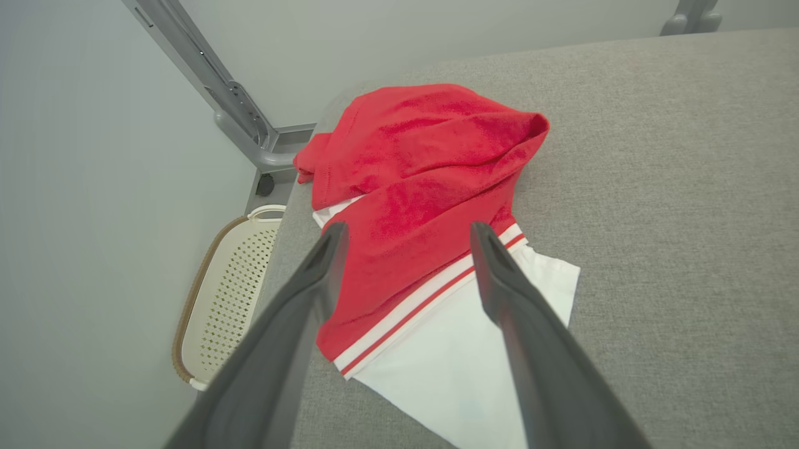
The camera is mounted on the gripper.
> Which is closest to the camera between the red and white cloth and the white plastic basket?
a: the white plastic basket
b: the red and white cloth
b
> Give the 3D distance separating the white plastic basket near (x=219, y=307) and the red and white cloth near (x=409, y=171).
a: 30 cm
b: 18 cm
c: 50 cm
c
